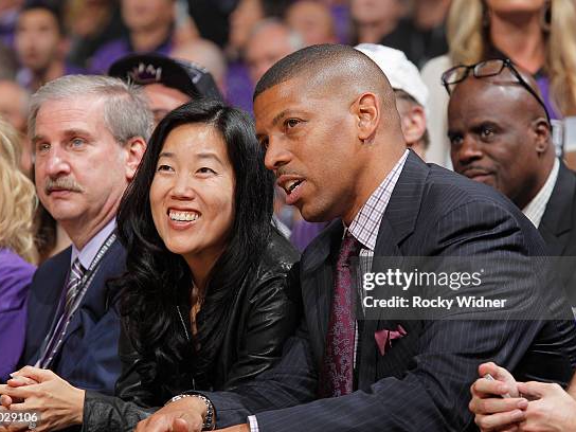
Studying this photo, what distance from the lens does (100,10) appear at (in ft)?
28.7

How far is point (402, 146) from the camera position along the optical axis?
4656 mm

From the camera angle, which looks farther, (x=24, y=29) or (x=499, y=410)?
(x=24, y=29)

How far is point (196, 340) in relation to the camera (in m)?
4.95

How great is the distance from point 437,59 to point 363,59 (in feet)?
8.76

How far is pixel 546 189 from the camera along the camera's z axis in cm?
606

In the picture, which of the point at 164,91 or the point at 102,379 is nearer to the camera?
the point at 102,379

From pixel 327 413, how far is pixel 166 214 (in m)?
1.06

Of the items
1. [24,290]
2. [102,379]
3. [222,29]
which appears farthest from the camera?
[222,29]

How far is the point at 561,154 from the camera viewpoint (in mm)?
6553

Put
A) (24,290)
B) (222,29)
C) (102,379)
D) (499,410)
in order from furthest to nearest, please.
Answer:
(222,29), (24,290), (102,379), (499,410)

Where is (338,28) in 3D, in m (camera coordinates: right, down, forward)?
(0.18, -0.68, 7.89)

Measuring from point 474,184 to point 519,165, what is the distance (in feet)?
5.39

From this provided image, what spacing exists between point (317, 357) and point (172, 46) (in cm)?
401

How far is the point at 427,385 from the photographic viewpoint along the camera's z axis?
4.01 m

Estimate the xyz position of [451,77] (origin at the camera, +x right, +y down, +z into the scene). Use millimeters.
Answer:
(495, -418, 6558)

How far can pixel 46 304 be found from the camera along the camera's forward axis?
595cm

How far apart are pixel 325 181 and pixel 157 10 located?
4135mm

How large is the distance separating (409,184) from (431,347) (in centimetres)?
49

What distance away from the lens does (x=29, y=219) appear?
21.0 ft

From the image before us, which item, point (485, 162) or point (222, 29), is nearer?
point (485, 162)

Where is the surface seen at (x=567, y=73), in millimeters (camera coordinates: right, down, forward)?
(884, -451, 6869)

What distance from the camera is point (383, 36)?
7.66 m
